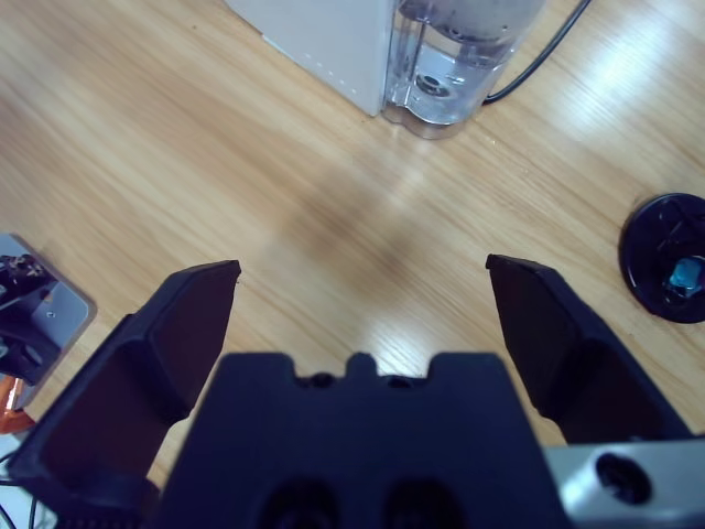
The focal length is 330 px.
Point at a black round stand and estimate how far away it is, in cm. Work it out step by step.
Location: (663, 257)
Opposite edges: (661, 195), (661, 317)
Size in pixels = 317 − 195 = 122 px
True size ≈ 10.3 cm
Distance from the camera = focal length × true size / size in pixels = 330 × 10.3 / 122 = 27.9 cm
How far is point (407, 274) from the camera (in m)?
0.275
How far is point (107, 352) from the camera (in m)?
0.068
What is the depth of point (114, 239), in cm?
27.5
